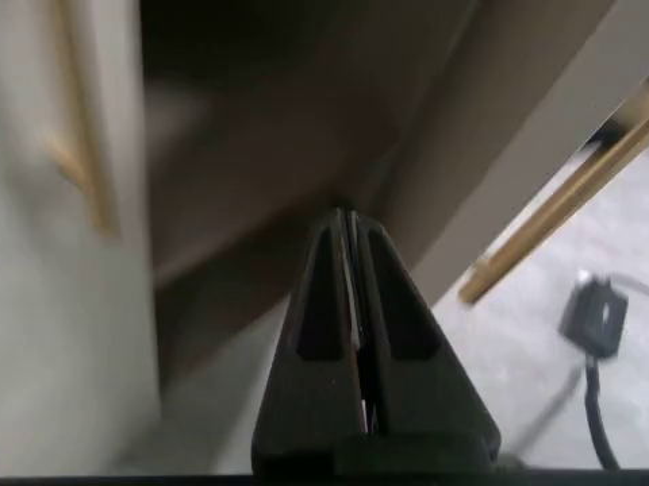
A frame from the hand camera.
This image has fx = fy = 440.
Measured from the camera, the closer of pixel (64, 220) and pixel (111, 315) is pixel (64, 220).
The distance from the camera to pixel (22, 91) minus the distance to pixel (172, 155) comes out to -279 mm.
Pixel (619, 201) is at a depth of 1277 mm.
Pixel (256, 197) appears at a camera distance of 431 mm.
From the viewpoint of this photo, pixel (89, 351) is 305 mm away.
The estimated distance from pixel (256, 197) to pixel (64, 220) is 235 mm.
